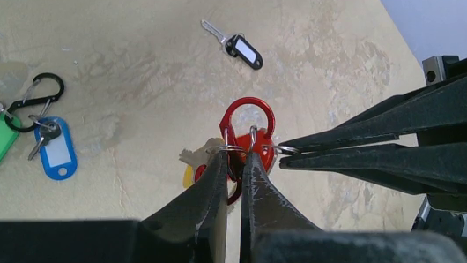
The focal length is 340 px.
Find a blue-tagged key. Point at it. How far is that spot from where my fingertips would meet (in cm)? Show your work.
Where the fingertips would meet: pixel (238, 160), depth ≈ 14.8 cm
Blue-tagged key: pixel (54, 146), depth ≈ 25.7 cm
Ahead = object depth - fingertip depth = 25.7 - 14.8 = 10.9 cm
Right of the fingertips ≈ -14.6 cm
Down from the fingertips ≈ 0.8 cm
Total distance = √(ahead² + right² + down²) = √(10.9² + (-14.6)² + 0.8²) = 18.2 cm
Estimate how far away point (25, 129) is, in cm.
24.6
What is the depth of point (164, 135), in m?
0.31
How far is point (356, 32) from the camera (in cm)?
51.3
